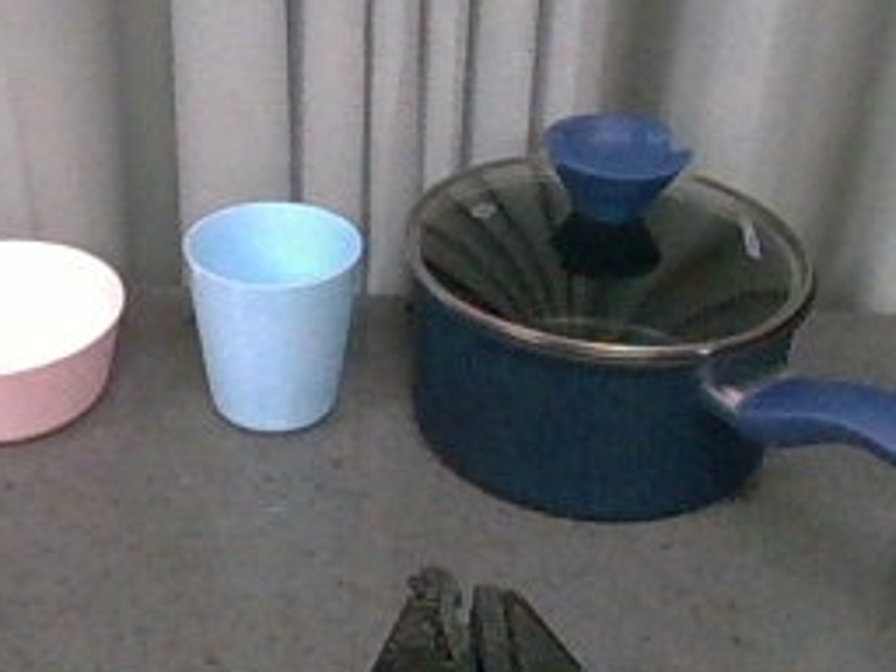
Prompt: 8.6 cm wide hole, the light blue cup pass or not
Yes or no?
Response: yes

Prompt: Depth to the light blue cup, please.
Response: 57.4 cm

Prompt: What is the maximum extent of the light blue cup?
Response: 10.4 cm

